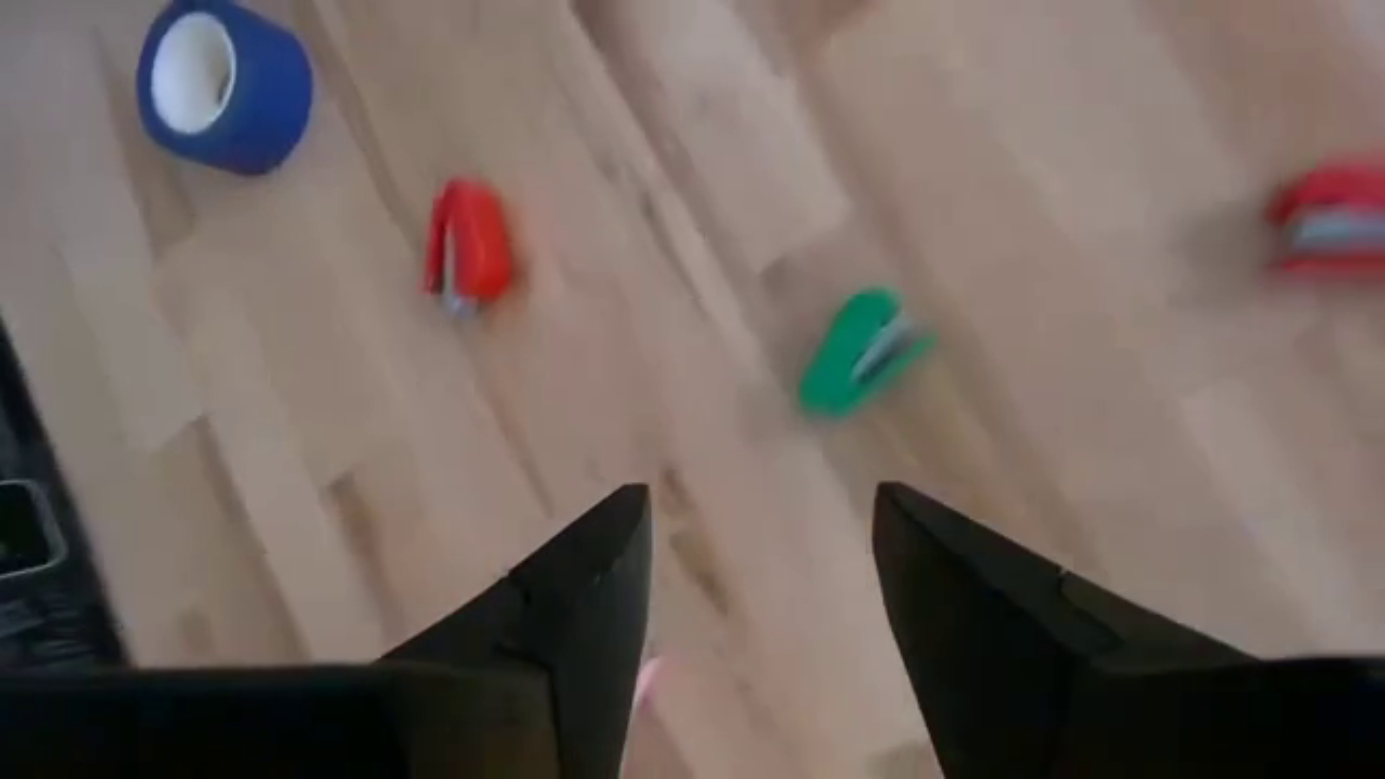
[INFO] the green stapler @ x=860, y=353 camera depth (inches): 7.5
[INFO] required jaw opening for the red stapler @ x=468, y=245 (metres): 0.028
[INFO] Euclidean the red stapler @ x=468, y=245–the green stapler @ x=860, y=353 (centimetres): 13.3
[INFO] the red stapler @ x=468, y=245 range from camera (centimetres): 23.2
